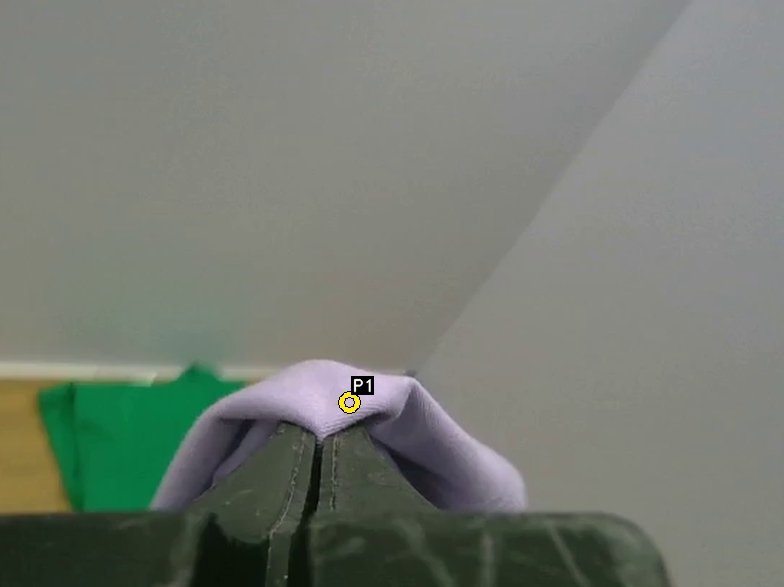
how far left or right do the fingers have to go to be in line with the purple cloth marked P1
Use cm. Right 0.6 cm
